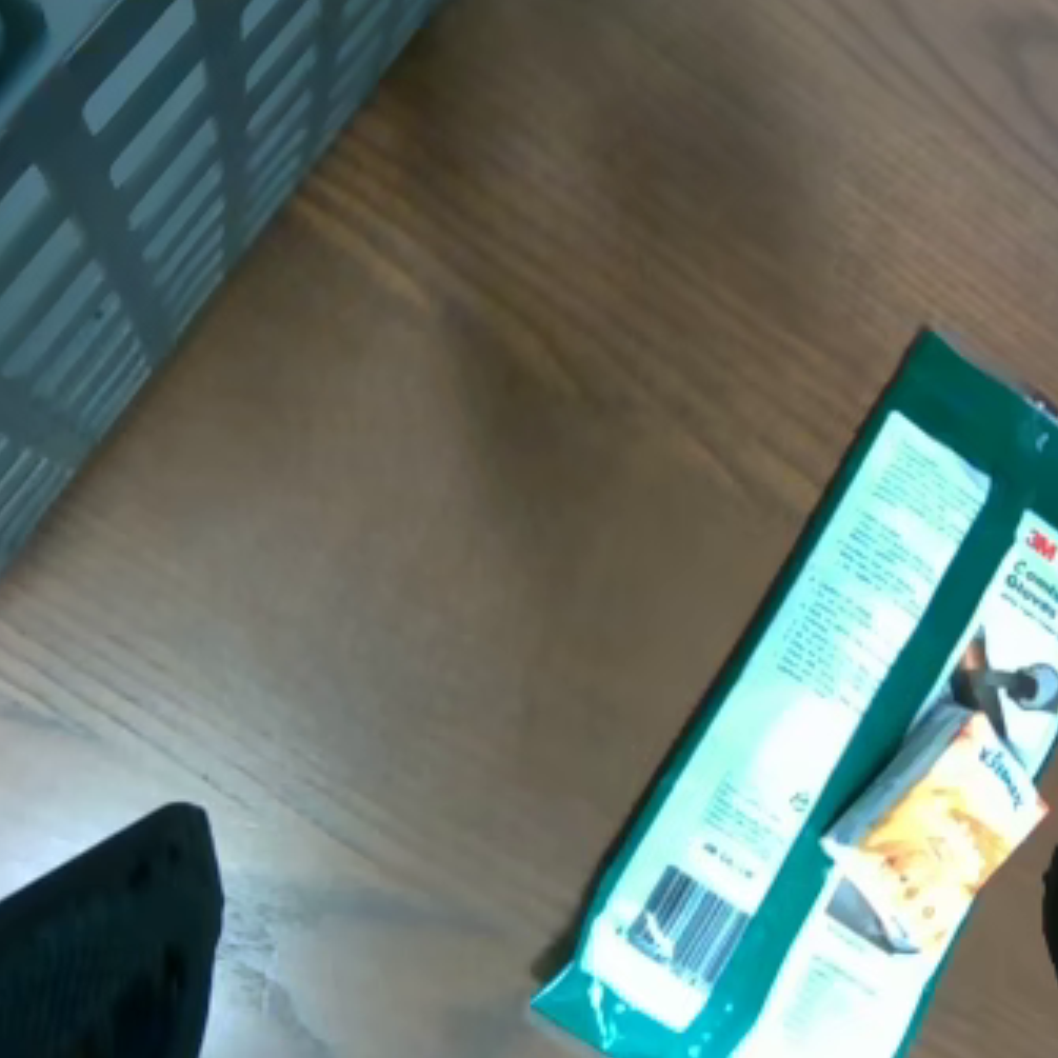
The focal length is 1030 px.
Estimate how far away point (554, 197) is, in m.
0.392
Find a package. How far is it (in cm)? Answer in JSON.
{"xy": [986, 529], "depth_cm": 41.5}
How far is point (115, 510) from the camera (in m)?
0.337
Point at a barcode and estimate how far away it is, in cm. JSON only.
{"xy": [683, 936], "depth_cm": 35.9}
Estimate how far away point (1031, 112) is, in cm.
45.9
